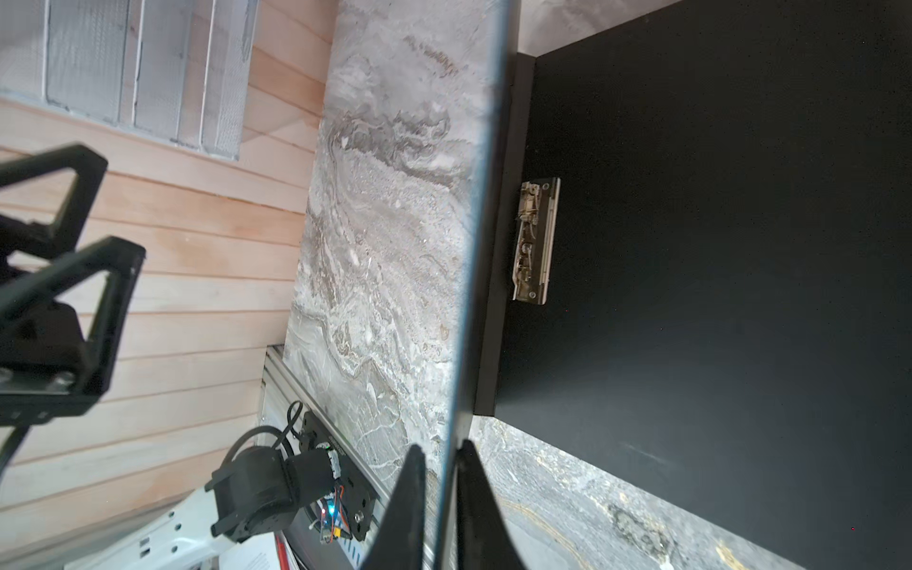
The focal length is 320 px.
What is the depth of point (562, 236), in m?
0.256
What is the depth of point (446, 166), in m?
0.353
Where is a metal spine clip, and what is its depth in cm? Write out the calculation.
Location: (536, 241)
Edges: (527, 302), (541, 179)
Span in pixels = sqrt((541 - 527)**2 + (302 - 179)**2) = 124 px
True span ~ 10.0 cm
Depth = focal length * true span / span in pixels = 320 * 10.0 / 124 = 25.8 cm
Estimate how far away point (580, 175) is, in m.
0.250
